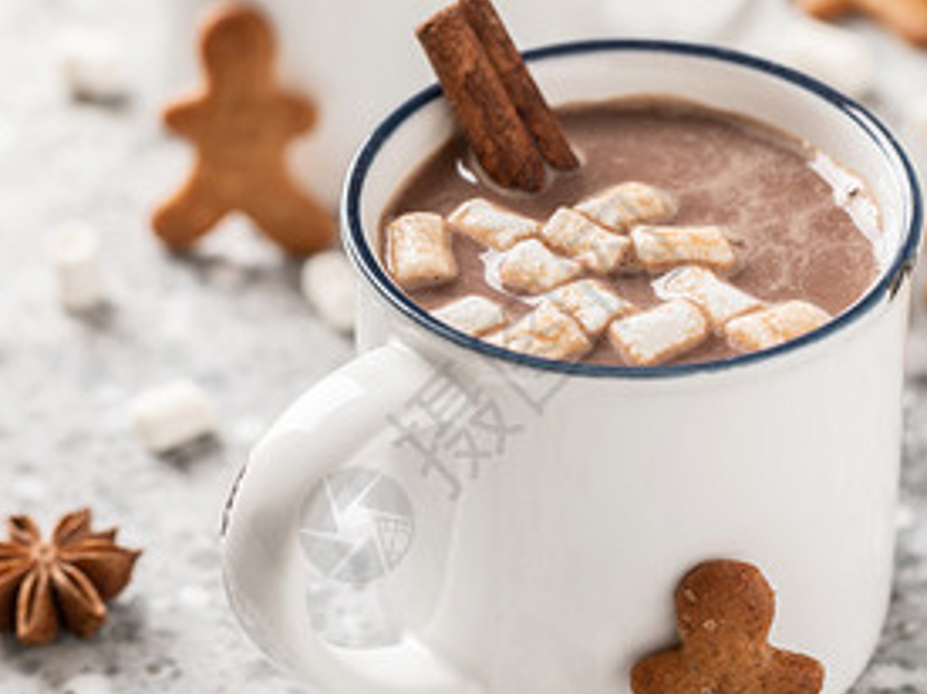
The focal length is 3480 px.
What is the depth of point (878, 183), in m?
0.523
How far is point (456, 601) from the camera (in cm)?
51.0
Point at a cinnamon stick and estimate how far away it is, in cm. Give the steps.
Location: (493, 96)
Edge pixels: (446, 8), (541, 186)
Size in the image = sqrt((541 - 446)^2 + (186 - 8)^2) = 202 px
Real size: about 3.1 cm
Distance = focal length * real size / size in the image = 3480 * 3.1 / 202 = 53.4 cm
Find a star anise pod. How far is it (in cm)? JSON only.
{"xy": [45, 577], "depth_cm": 54.7}
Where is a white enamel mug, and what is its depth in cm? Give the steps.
Location: (581, 466)
Edge pixels: (278, 661), (918, 237)
Size in the image = sqrt((918 - 278)^2 + (661 - 237)^2) = 768 px
Real size: about 11.0 cm
Distance = focal length * real size / size in the image = 3480 * 11.0 / 768 = 49.8 cm
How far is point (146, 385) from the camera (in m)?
0.601
